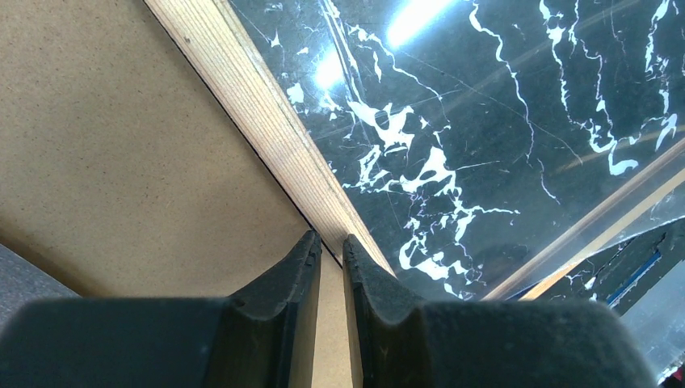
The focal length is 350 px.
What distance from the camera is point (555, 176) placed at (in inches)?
8.83

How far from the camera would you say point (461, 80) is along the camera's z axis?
0.162 meters

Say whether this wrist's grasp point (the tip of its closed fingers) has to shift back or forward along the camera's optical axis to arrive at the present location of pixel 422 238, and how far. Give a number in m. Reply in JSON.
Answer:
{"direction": "forward", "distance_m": 0.050}

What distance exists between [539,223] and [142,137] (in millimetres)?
244

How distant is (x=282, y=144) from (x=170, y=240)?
0.058 meters

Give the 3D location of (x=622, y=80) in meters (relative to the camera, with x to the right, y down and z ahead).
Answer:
(0.173, -0.071, 0.208)

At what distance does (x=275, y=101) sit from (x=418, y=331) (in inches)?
4.19

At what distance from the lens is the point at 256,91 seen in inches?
4.74

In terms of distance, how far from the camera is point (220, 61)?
0.112 m

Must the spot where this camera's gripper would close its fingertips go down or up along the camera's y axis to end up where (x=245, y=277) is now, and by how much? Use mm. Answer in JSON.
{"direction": "down", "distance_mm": 19}

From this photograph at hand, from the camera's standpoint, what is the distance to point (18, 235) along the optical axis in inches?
4.50

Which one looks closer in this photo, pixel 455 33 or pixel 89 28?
pixel 89 28

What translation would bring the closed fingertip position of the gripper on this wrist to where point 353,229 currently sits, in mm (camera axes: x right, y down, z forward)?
(10, -3, 15)

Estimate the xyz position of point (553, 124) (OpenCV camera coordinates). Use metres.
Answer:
(0.127, -0.043, 0.201)

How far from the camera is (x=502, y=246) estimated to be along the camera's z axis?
0.772ft

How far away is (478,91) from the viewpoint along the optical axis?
169 mm

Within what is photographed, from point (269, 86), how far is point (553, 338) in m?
0.113

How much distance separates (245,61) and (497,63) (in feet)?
0.393

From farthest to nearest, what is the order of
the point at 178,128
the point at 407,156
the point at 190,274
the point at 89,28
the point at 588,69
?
the point at 588,69, the point at 407,156, the point at 190,274, the point at 178,128, the point at 89,28

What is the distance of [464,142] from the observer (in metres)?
0.180

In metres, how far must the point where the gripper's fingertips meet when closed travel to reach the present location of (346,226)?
0.015

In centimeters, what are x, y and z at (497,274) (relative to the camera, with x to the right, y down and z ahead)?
(11.5, 5.5, 24.8)

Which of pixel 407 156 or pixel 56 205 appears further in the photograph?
pixel 407 156

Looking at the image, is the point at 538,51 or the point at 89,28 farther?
the point at 538,51

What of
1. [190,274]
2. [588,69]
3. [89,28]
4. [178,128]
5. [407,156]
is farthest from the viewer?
[588,69]

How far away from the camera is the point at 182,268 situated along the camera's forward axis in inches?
5.65

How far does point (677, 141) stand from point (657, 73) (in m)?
0.084
